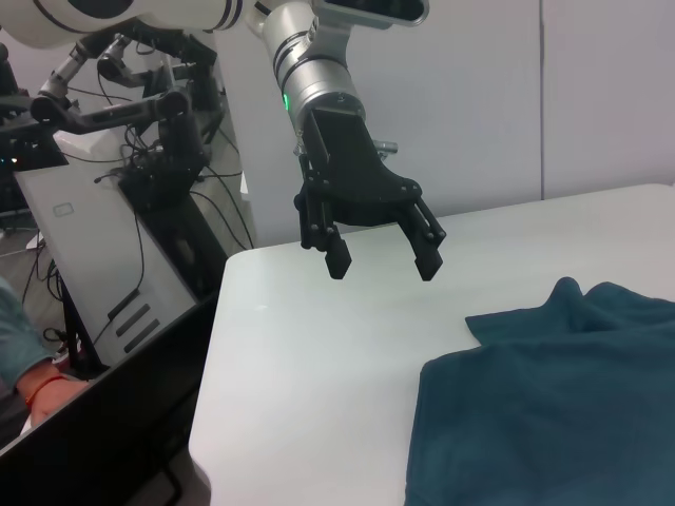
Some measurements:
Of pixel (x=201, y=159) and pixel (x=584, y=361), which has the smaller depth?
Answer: Pixel (x=584, y=361).
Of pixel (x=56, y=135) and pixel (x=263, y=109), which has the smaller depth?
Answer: Pixel (x=263, y=109).
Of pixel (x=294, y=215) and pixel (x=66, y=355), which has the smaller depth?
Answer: Pixel (x=294, y=215).
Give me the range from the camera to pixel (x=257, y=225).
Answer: Approx. 89.0 cm.
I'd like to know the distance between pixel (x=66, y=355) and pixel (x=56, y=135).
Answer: Approx. 76.1 cm.
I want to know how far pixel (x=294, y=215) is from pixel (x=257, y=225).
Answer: Approx. 5.5 cm.
